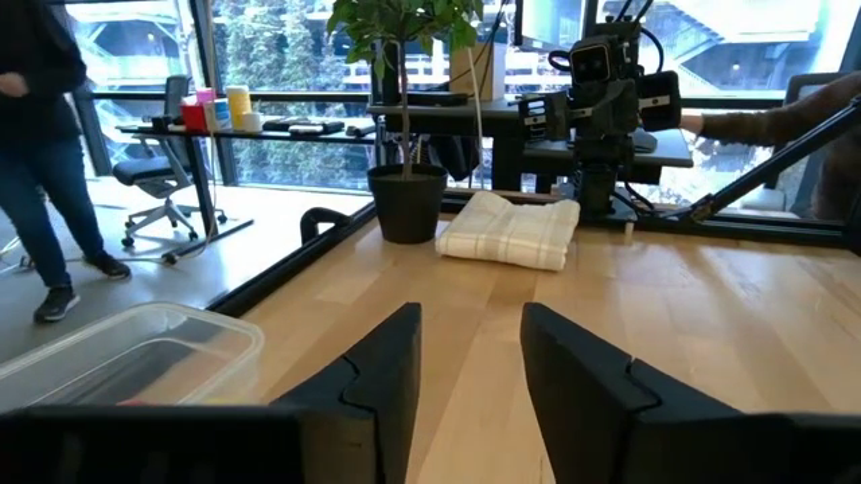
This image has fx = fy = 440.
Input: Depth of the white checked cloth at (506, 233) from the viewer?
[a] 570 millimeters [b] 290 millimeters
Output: a
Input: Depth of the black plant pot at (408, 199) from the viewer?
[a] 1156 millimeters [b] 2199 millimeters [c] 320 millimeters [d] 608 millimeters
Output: d
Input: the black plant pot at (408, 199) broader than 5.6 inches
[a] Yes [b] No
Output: b
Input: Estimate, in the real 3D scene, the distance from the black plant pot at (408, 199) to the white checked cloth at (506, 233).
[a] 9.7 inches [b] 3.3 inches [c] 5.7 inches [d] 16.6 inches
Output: c
